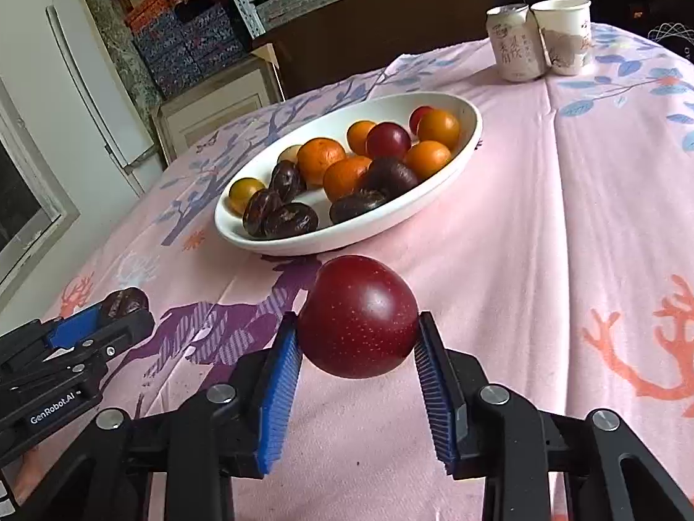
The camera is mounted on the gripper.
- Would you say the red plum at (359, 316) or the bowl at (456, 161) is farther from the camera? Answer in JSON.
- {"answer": "bowl"}
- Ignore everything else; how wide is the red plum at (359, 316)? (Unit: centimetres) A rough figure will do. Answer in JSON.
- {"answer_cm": 4}
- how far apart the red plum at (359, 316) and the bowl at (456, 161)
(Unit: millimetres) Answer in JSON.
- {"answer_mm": 173}
